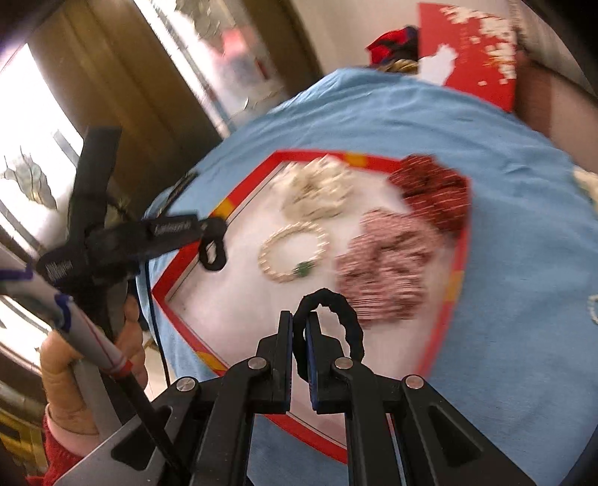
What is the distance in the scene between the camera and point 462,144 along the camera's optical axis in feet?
0.70

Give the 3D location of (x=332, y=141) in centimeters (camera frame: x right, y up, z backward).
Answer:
(5.3, 16.7, -29.8)

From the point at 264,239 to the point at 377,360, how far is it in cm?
15.0

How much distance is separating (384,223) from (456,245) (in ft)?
0.21

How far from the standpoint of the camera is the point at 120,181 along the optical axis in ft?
1.97

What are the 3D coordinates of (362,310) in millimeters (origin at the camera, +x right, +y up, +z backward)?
(44, -34, -142)

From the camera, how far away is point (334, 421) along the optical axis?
0.379 feet

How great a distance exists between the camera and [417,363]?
0.390 feet

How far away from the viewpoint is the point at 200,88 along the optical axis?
60.1 centimetres

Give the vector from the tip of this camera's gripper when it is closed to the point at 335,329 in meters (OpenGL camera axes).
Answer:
(0.027, -0.013, -0.023)

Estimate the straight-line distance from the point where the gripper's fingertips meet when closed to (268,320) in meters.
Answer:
0.05

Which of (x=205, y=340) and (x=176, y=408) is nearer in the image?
(x=176, y=408)

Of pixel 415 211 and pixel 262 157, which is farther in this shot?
pixel 262 157

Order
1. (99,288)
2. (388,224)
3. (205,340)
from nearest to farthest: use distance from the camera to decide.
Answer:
(99,288), (388,224), (205,340)

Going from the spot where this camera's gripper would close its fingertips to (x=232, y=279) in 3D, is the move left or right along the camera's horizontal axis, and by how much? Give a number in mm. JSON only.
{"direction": "left", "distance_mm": 60}

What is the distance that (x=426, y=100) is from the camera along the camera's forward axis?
0.30 meters

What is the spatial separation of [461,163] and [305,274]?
0.731 feet

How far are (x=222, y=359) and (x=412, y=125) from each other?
379 millimetres

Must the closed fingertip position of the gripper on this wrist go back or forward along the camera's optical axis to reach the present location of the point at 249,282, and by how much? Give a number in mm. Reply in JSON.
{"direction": "forward", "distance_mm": 69}

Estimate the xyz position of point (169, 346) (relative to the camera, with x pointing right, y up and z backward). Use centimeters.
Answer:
(-12.7, -9.0, -19.5)

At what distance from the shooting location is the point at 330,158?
217mm

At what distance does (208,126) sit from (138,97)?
0.30 meters

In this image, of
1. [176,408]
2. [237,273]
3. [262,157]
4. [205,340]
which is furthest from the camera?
[262,157]

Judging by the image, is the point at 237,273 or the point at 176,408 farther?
the point at 237,273

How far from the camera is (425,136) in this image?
244 mm

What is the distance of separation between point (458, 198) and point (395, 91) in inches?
14.91

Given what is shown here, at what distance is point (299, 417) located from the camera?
124mm
